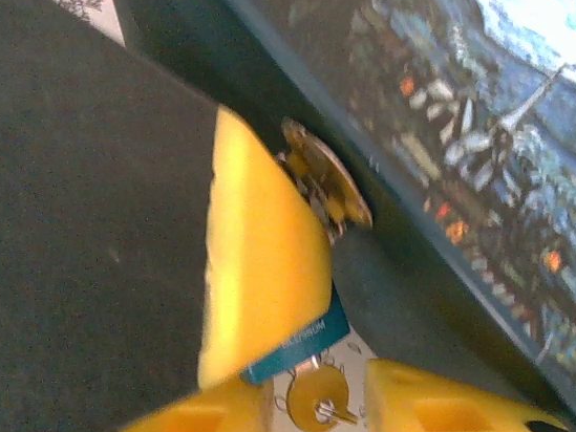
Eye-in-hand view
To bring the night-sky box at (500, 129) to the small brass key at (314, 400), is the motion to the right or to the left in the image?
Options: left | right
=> left
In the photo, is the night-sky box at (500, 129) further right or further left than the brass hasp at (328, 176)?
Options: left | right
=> right
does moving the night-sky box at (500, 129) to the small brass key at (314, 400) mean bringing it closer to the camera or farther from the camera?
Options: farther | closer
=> farther
